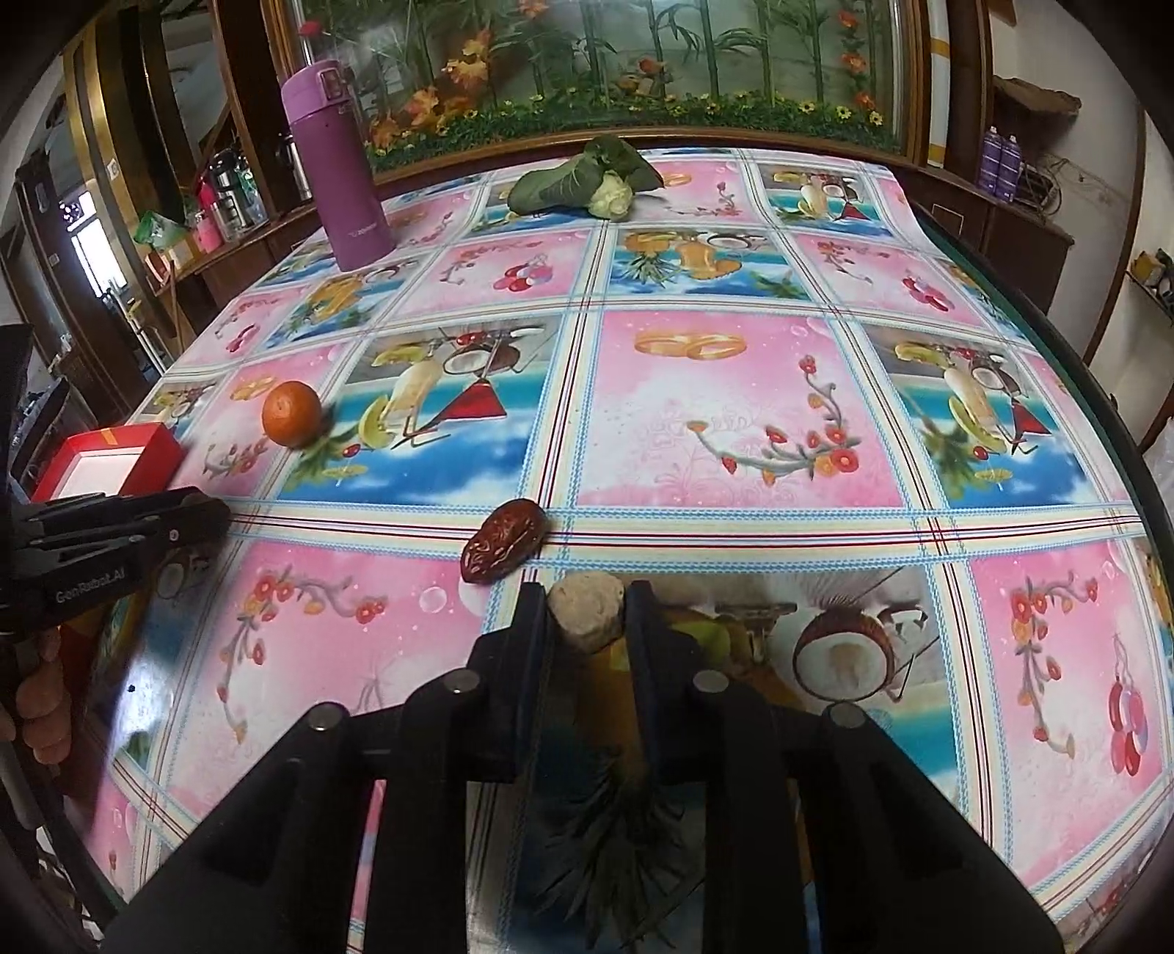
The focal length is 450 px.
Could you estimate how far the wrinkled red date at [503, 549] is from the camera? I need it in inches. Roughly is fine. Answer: 5
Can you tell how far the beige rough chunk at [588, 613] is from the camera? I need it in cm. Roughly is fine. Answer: 12
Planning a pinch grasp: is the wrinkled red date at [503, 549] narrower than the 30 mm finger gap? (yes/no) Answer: Yes.
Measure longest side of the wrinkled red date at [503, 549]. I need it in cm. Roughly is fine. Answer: 3
